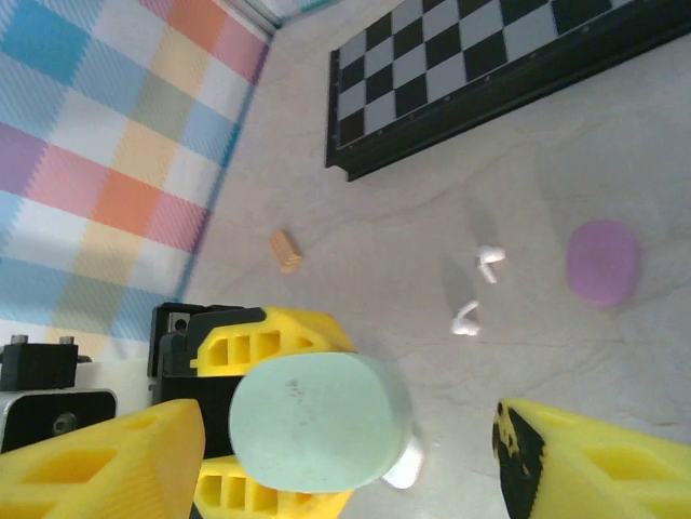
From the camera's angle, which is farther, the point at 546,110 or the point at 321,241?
the point at 321,241

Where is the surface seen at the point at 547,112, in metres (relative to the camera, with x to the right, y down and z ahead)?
(0.183, -0.131, 0.372)

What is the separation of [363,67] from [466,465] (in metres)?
0.43

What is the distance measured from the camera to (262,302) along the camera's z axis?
0.57 m

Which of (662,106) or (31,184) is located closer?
(662,106)

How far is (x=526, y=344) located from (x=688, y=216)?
13.8 centimetres

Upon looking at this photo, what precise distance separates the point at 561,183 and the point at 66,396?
0.36 meters

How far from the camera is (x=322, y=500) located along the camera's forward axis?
0.452 feet

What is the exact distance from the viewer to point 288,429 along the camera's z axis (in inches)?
5.02

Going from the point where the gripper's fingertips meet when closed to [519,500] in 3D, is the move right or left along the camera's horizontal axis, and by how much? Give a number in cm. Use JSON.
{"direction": "right", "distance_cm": 3.3}

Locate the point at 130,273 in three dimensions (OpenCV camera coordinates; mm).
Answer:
(-357, 20, 716)

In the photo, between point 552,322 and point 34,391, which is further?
point 552,322

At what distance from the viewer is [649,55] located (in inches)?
12.94

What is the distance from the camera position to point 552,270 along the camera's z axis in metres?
0.33

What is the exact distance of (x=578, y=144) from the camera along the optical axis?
346 millimetres

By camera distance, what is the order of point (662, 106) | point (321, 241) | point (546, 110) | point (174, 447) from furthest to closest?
point (321, 241) > point (546, 110) > point (662, 106) > point (174, 447)

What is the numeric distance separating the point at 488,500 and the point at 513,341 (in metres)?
0.12

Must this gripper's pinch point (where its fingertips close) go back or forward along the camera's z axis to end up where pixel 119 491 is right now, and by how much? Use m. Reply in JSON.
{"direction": "back", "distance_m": 0.031}

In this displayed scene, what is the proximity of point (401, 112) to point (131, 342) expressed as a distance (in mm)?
595

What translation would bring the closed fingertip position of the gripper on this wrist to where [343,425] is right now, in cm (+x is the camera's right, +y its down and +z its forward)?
(-0.1, 1.2, 2.8)

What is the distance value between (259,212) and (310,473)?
1.785 ft

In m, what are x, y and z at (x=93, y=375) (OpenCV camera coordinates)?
(-0.101, 0.047, 0.173)

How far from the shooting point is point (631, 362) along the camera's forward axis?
28.0cm

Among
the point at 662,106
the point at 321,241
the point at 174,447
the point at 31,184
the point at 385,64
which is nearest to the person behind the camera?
the point at 174,447

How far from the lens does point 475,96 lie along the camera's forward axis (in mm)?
385

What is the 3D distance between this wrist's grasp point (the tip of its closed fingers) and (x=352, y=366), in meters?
0.03

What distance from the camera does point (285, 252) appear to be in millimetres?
544
